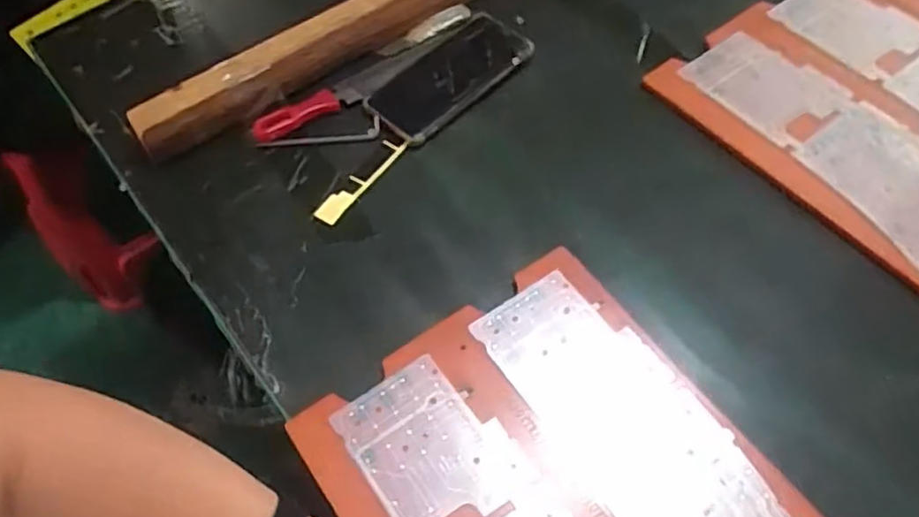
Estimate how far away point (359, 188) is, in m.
0.618
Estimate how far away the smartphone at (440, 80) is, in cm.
66.9
